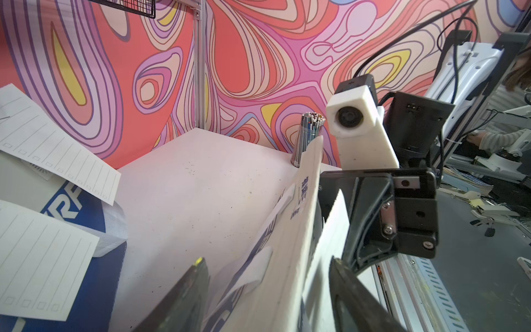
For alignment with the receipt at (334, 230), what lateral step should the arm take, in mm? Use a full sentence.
Seen from the wrist camera, the receipt at (334, 230) is offset from the fingertips by 44 millimetres right.
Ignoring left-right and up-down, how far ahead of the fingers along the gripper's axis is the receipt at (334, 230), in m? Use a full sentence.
Counting only the direction the gripper points, the receipt at (334, 230) is ahead of the jaw tips by 0.026 metres.
